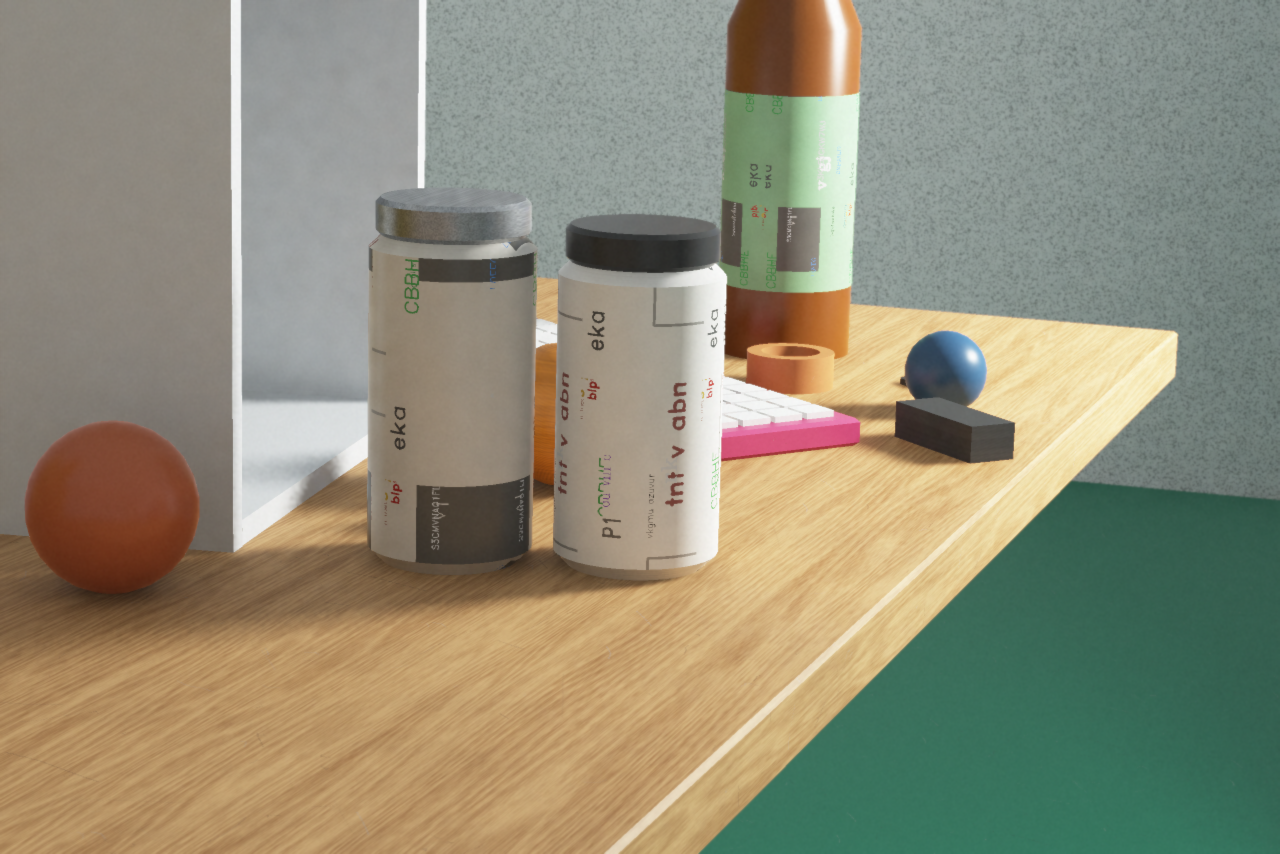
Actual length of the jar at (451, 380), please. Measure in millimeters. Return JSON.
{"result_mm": 154}
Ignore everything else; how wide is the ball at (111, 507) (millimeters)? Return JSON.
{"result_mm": 65}
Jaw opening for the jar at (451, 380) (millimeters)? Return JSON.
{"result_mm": 66}
